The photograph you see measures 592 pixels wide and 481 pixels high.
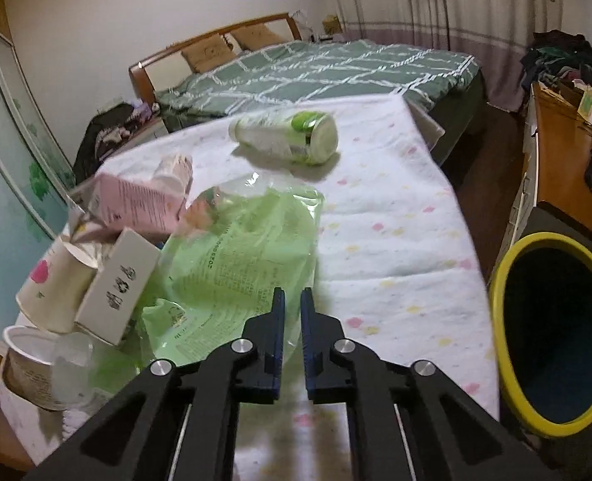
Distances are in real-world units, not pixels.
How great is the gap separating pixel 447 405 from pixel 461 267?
13.3 centimetres

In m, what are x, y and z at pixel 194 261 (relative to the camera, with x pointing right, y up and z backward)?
(-0.059, -0.012, -0.141)

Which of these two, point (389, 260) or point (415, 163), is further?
point (415, 163)

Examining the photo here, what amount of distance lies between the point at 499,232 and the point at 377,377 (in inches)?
55.50

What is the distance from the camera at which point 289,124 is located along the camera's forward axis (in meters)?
0.254

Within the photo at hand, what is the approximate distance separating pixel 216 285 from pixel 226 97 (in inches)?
56.05

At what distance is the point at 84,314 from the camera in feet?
0.348

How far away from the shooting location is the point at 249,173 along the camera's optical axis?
0.293m

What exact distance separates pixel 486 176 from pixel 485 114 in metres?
1.027

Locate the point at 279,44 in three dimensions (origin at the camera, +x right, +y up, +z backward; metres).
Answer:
(-0.154, 1.924, -1.996)

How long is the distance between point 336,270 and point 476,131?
2.266m

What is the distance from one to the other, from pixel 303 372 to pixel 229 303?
60 millimetres

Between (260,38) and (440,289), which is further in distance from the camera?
(260,38)

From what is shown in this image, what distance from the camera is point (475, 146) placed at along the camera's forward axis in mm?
1510

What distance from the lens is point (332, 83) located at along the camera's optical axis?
40.04 inches

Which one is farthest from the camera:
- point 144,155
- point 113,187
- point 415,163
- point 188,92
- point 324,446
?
point 188,92

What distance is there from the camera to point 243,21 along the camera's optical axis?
6.385ft

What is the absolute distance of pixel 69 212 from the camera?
0.134m

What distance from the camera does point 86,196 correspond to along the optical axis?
0.133 metres

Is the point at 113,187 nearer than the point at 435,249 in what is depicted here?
Yes

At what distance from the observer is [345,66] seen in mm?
1259

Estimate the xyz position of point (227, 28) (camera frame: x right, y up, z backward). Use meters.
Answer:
(-0.687, 2.132, -1.867)

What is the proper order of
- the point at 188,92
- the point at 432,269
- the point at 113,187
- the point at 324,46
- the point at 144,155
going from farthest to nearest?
the point at 324,46 > the point at 188,92 > the point at 144,155 > the point at 432,269 > the point at 113,187
